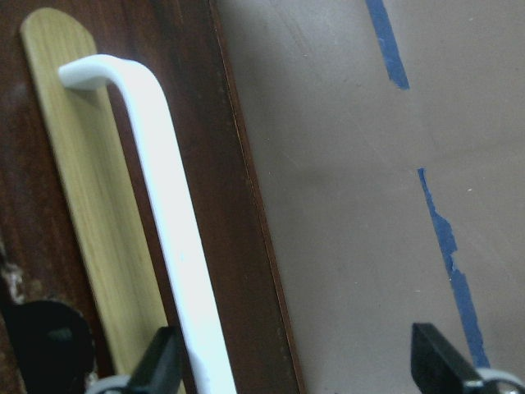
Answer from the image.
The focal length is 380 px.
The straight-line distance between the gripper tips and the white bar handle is 12.9 cm.
